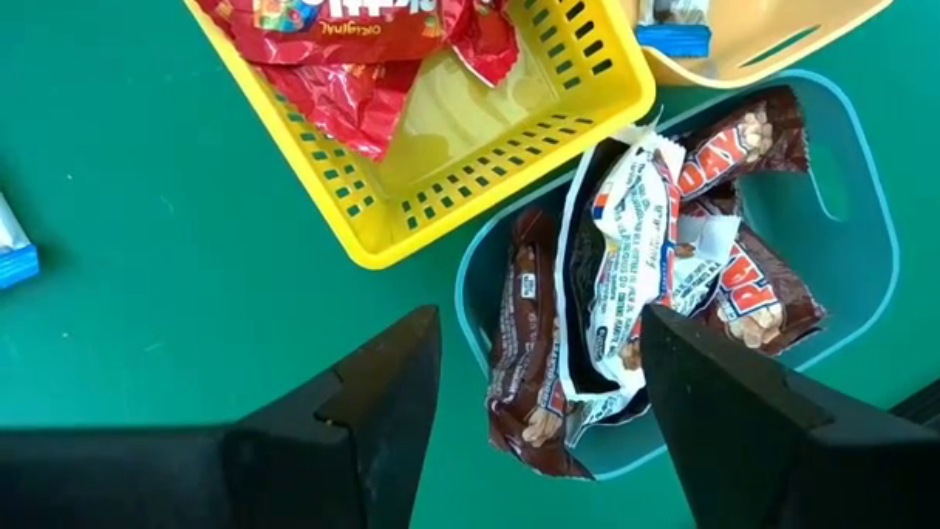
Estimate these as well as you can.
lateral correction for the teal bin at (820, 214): Right.
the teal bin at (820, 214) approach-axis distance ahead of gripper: 0.10 meters.
